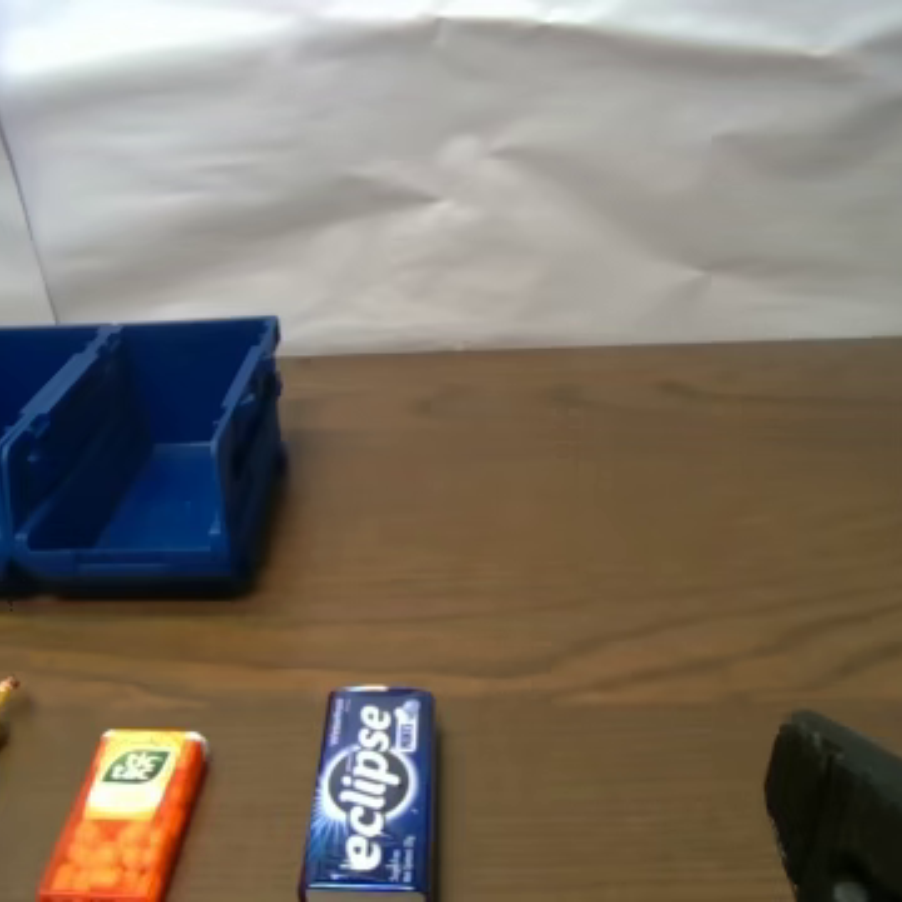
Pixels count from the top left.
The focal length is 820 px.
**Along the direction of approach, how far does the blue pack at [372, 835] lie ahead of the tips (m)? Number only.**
0.090

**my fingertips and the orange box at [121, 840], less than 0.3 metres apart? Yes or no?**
Yes

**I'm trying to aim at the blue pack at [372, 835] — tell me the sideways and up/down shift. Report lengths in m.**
left 0.006; down 0.143

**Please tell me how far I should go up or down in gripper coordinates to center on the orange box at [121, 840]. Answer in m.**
down 0.156

